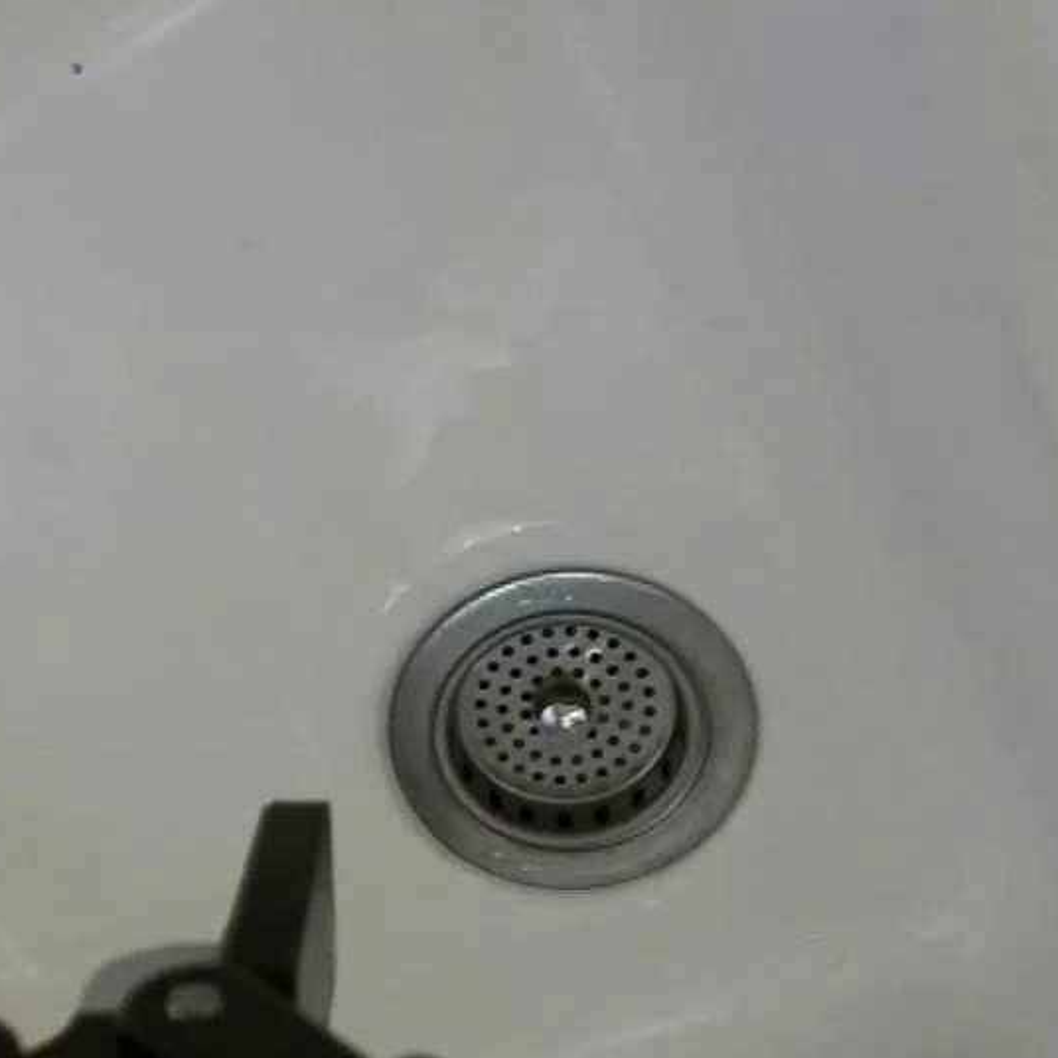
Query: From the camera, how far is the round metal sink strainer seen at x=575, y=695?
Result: The camera is 445 mm from the round metal sink strainer seen at x=575, y=695.
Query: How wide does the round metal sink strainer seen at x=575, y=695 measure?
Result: My estimate is 112 mm.
